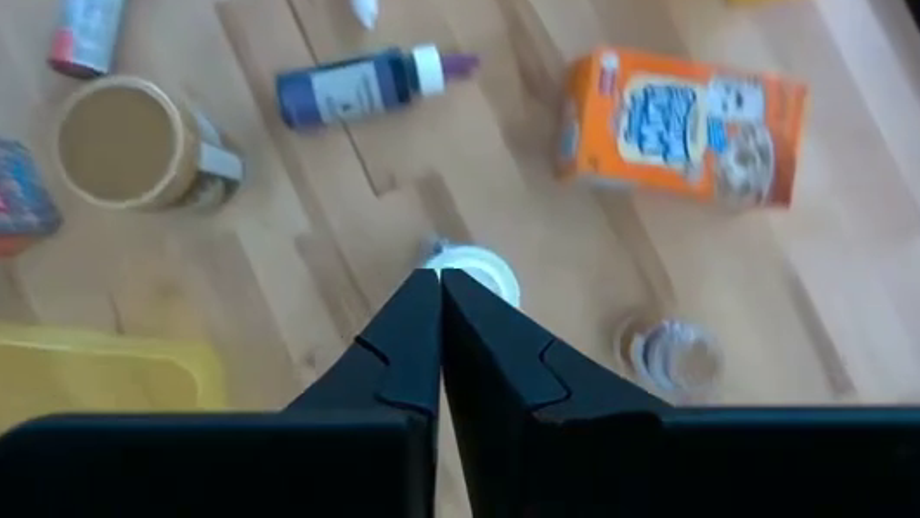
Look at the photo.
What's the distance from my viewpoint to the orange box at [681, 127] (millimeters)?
309 mm.

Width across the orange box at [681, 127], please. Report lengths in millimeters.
My estimate is 74 mm.

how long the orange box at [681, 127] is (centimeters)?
Around 12.8 cm, longest side.

